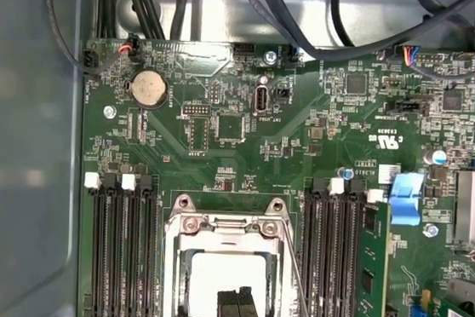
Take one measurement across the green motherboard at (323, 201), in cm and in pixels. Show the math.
Real size: about 22.5 cm
Edges: (81, 201), (456, 201)
Apparent size = 456 - 81 = 375 px
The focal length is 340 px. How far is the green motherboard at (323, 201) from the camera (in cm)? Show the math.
Distance = focal length * real size / apparent size = 340 * 22.5 / 375 = 20.4 cm
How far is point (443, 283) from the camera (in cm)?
20.1
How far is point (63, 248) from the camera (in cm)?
18.8
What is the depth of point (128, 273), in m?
0.200
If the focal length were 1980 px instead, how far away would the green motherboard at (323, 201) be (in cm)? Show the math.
Distance = focal length * real size / apparent size = 1980 * 22.5 / 375 = 118.8 cm
